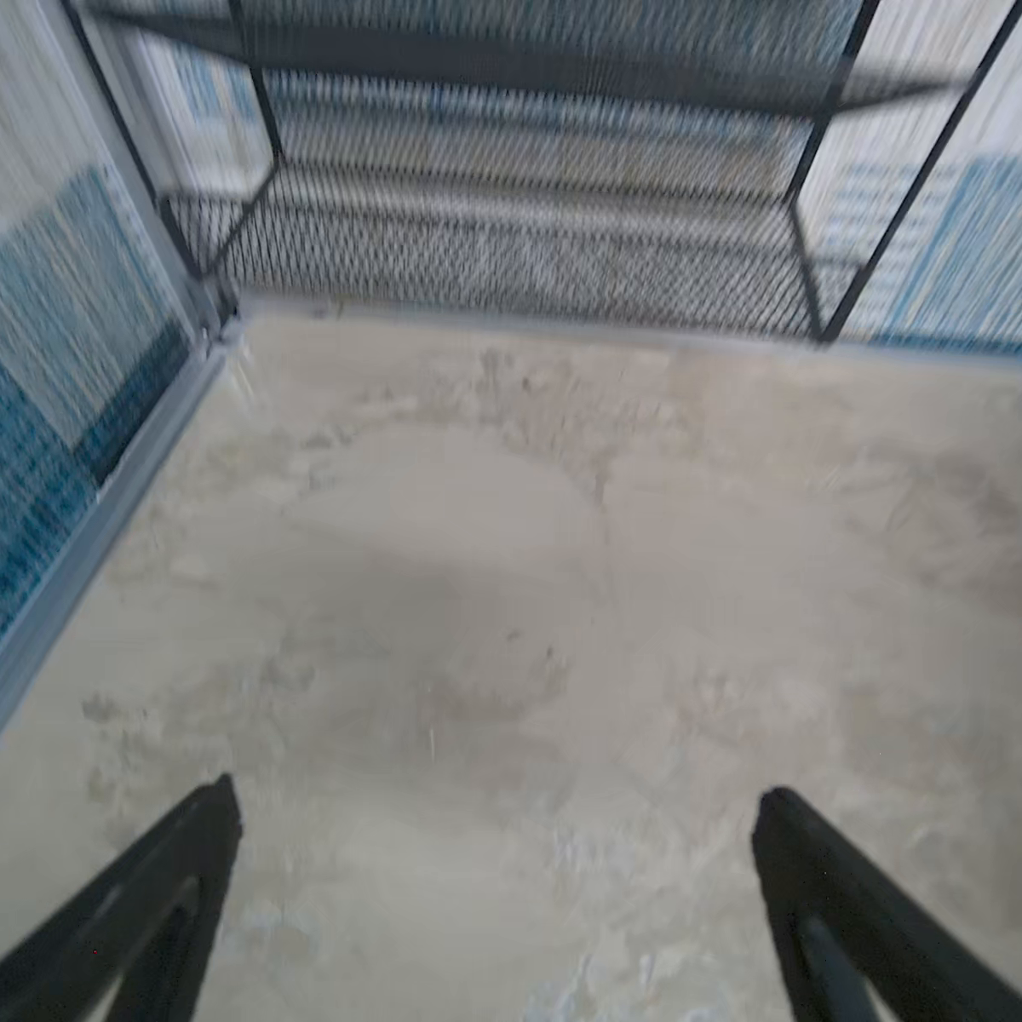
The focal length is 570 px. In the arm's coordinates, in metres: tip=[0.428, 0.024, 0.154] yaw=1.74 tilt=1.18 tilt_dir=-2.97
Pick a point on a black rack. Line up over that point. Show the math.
Black rack: at (512, 203)
Spot straight below the gripper: (502, 923)
Offset right in the image: about 0.007 m
Offset up in the image: about 0.343 m
Image right, in the arm's axes = (cos(yaw), sin(yaw)) = (cos(1.74), sin(1.74)) = (-0.168, 0.986)
Image up, in the arm's axes = (-sin(yaw), cos(yaw)) = (-0.986, -0.168)
Move = offset right * image right + offset up * image up = 0.007 * (-0.168, 0.986) + 0.343 * (-0.986, -0.168) = (-0.339, -0.051) m
Goal = tip + move = (0.428, 0.024) + (-0.339, -0.051) = (0.089, -0.027) m
Length of the move = sqrt((-0.339)^2 + (-0.051)^2) = 0.343 m
Lined up before the move (within 0.02 m)? 0.343 >= 0.02, so no
